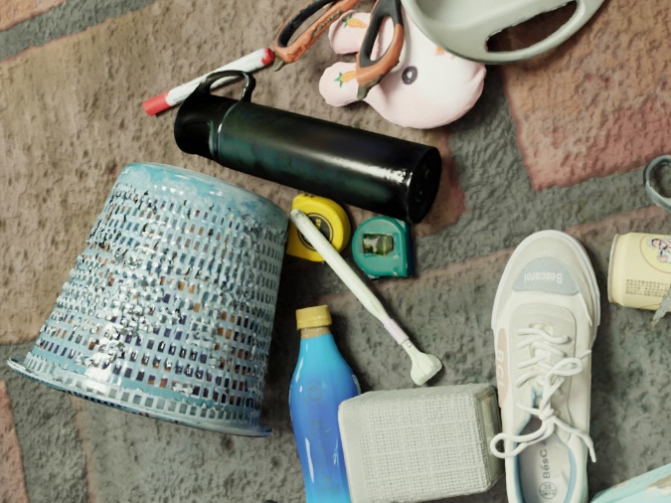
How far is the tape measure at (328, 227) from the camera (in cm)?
82.3
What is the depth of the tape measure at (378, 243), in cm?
80.2
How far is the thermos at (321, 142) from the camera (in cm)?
80.6
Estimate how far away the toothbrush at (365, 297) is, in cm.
79.5
